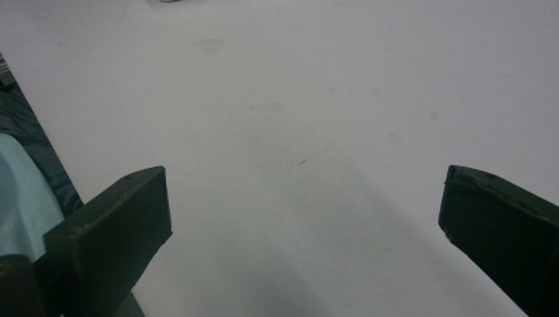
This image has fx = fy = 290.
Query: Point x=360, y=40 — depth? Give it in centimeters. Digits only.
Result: 26.5
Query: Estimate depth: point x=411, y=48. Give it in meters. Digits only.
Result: 0.264
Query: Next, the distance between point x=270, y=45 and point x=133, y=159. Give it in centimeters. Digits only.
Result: 14.9
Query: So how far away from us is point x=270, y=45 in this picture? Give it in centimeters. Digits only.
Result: 25.3
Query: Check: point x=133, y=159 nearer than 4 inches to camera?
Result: no
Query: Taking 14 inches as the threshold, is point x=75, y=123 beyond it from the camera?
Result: no
